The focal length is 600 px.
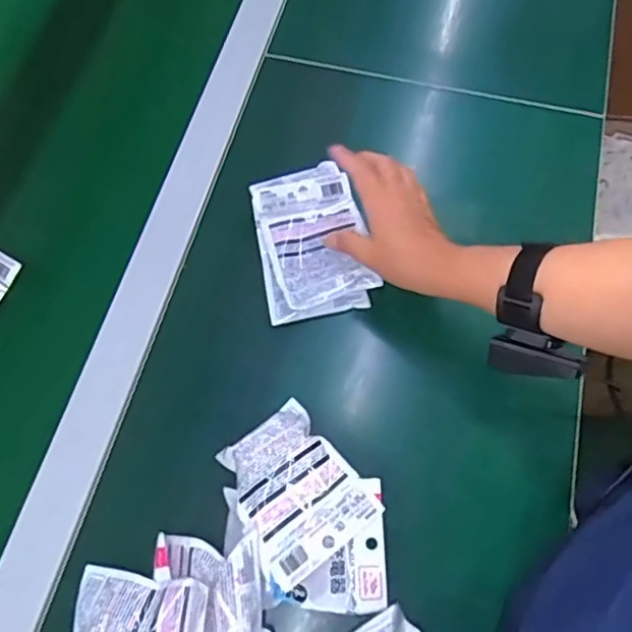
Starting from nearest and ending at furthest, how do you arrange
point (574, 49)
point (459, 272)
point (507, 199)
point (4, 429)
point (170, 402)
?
point (459, 272) → point (170, 402) → point (507, 199) → point (574, 49) → point (4, 429)

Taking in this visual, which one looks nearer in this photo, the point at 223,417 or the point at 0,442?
the point at 223,417

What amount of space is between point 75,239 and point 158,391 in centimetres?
108.9

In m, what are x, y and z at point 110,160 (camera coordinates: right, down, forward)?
(-0.531, -0.403, 1.553)

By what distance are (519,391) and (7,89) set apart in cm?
135.3

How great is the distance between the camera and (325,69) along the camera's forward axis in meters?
0.72

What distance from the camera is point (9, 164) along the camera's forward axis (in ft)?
4.77

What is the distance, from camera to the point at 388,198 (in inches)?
20.16

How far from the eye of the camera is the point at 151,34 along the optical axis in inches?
55.31

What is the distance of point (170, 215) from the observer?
0.87 metres

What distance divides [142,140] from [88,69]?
20.4 cm

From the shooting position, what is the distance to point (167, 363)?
668 mm

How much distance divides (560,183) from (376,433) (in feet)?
1.30

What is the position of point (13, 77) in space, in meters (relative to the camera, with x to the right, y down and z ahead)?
(-0.690, -0.545, 1.373)

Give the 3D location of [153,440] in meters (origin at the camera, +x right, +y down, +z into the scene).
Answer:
(-0.172, 0.131, 0.646)

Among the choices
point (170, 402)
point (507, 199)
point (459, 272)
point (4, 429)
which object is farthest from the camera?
point (4, 429)

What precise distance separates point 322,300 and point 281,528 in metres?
0.20

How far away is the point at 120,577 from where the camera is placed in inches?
19.13

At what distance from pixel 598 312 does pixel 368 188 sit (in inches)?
8.61

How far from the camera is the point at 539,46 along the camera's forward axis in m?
0.98

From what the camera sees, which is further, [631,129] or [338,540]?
[631,129]

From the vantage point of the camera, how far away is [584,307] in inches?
15.84

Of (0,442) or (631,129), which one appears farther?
(0,442)
